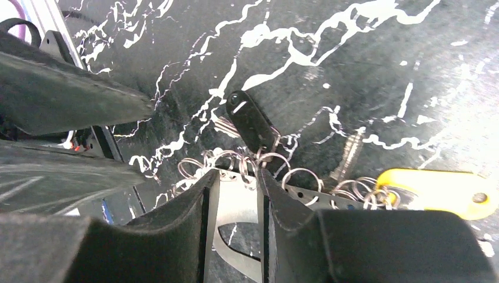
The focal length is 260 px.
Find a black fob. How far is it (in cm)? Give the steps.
Location: (252, 121)
Edges: (230, 93), (270, 150)
Span in the image = √((270 - 230)² + (150 - 93)²) = 70 px
Actual span ≈ 4.9 cm
Distance = focal length × actual span / span in the image = 260 × 4.9 / 70 = 18.2 cm
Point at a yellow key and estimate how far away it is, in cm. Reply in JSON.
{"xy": [432, 190], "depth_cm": 12.5}
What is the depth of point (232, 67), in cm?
17.8
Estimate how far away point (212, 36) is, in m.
0.18
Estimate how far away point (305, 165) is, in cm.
16.0
